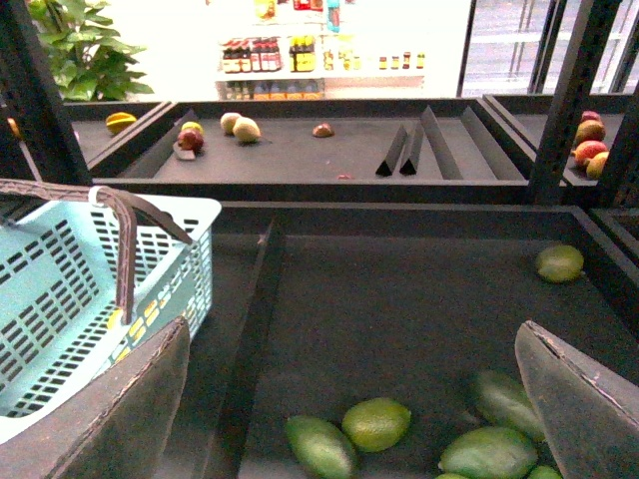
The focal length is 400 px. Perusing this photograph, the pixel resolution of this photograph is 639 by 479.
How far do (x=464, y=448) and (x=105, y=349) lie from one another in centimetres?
37.6

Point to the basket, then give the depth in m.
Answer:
(59, 288), 0.629 m

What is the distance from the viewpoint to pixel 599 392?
7.3 cm

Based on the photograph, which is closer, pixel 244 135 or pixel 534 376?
pixel 534 376

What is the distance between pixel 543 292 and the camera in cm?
71.0

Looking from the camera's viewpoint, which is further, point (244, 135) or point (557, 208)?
point (244, 135)

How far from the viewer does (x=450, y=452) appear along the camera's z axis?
42.5cm

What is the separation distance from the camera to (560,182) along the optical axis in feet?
2.743

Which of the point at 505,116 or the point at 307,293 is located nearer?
the point at 307,293

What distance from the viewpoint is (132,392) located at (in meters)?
0.073

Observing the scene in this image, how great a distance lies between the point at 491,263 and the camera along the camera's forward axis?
0.786m

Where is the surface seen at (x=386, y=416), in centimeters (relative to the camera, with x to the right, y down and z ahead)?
(7.9, 20.2, 46.4)

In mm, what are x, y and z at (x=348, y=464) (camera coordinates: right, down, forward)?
(31, 237, 425)

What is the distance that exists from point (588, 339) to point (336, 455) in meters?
0.451

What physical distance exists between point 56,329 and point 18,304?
8.5cm

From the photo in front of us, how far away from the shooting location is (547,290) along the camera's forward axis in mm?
714

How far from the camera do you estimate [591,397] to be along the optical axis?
0.075 meters

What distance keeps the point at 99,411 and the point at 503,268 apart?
31.88 inches
